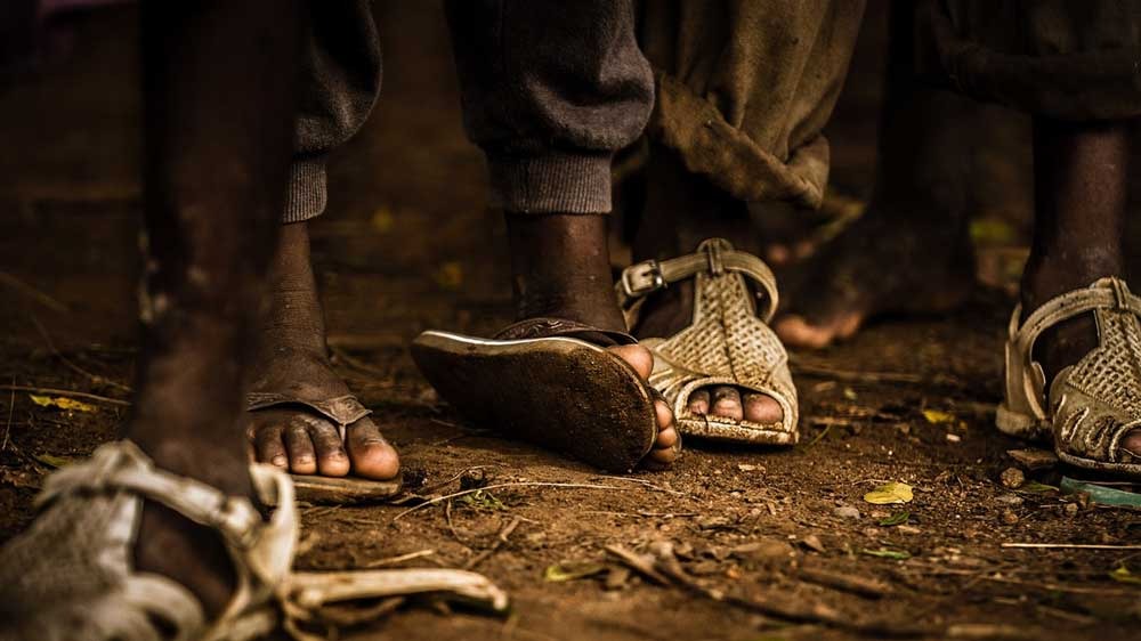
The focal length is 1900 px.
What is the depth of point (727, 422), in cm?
114.8
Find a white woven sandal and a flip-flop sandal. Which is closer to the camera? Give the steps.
White woven sandal: pixel (718, 339), depth: about 121.3 cm
Flip-flop sandal: pixel (547, 389), depth: about 108.0 cm
Comparison: 108.0 < 121.3
Answer: flip-flop sandal
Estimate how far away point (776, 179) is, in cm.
125.6
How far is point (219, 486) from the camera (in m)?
0.879
